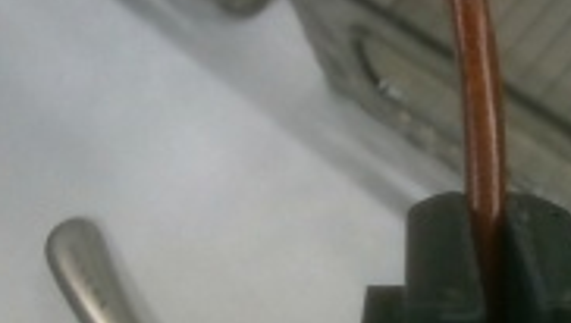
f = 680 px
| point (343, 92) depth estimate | 9.6 inches |
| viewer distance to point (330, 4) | 7.1 inches |
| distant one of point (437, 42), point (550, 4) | Point (550, 4) |
